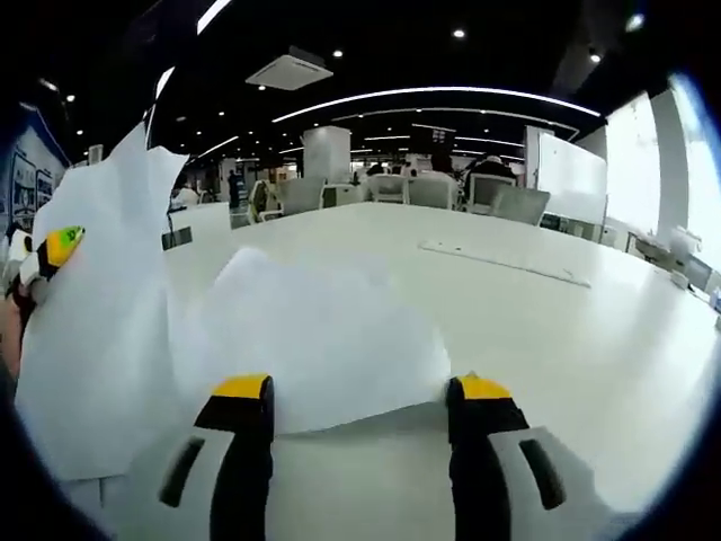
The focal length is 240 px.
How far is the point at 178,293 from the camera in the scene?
0.716 feet

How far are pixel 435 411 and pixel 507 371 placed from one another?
2.40 inches

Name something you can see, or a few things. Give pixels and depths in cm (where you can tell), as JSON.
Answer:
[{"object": "white desk", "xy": [540, 327], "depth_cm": 16.3}, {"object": "paper", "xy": [328, 339]}]

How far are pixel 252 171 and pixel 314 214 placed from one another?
5.291m

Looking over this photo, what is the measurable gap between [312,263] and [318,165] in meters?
6.087

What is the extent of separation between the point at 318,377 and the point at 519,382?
12.5 centimetres

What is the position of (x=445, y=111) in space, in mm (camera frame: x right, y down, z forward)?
(1863, -3589, 4096)

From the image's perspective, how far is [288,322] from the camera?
173mm

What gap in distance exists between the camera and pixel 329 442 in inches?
3.49

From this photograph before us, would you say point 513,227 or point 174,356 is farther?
point 513,227

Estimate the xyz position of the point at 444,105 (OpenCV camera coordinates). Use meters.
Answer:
(1.783, -3.602, 3.914)

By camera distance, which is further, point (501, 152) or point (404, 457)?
point (501, 152)

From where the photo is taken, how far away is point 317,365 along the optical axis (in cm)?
13.3

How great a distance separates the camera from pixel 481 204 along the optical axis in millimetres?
1981

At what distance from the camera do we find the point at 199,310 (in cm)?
18.7

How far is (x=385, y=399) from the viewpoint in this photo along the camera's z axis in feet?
0.368

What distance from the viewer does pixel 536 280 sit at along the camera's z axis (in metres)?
0.257

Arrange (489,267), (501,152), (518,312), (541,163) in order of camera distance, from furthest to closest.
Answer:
(501,152) > (541,163) > (489,267) > (518,312)
